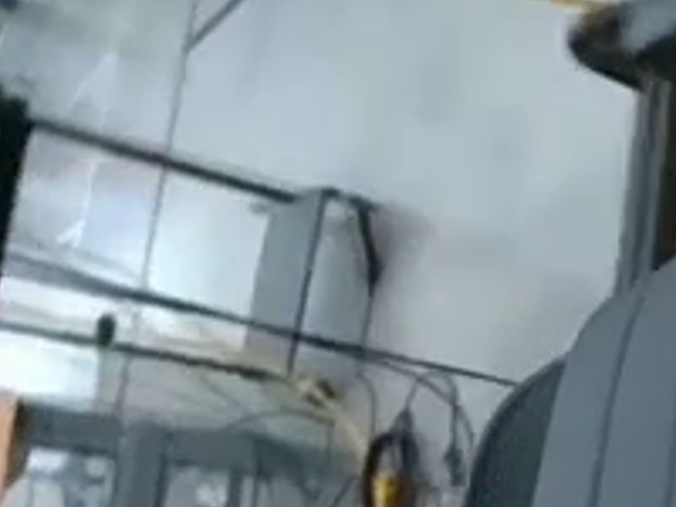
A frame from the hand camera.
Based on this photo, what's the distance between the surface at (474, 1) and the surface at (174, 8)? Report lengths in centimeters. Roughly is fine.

~265 cm

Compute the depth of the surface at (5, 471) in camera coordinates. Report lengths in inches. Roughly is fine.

~98 in

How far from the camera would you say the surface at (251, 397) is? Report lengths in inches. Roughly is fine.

~121 in

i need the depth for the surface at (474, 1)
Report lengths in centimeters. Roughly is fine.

~279 cm

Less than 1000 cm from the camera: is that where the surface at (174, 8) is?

yes

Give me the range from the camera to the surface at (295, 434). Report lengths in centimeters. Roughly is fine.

~291 cm

